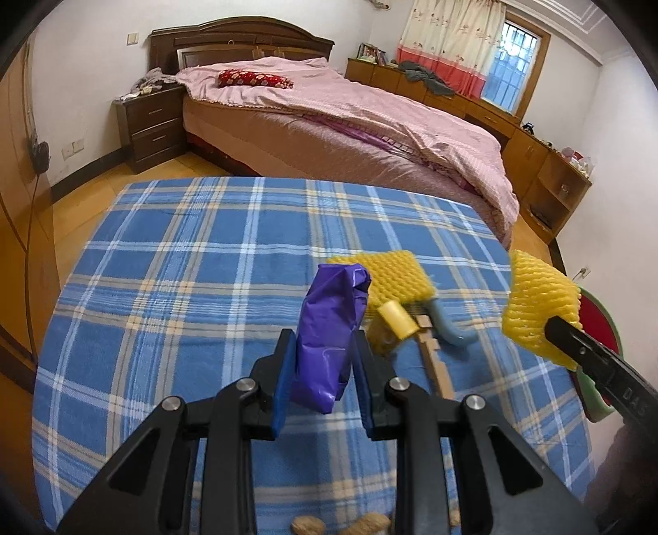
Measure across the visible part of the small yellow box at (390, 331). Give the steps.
Physical size ~ 2.4 cm
Opposite edges: (376, 313), (399, 343)
Size in pixels = sqrt((399 - 376)**2 + (343 - 313)**2) = 38 px
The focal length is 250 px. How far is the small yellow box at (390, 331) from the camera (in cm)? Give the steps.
Depth = focal length * physical size / size in pixels = 250 * 2.4 / 38 = 15.8 cm
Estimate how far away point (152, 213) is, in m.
0.233
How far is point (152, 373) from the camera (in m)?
0.132
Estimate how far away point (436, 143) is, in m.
0.697
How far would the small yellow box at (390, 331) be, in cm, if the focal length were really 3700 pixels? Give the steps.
Depth = focal length * physical size / size in pixels = 3700 * 2.4 / 38 = 233.7 cm
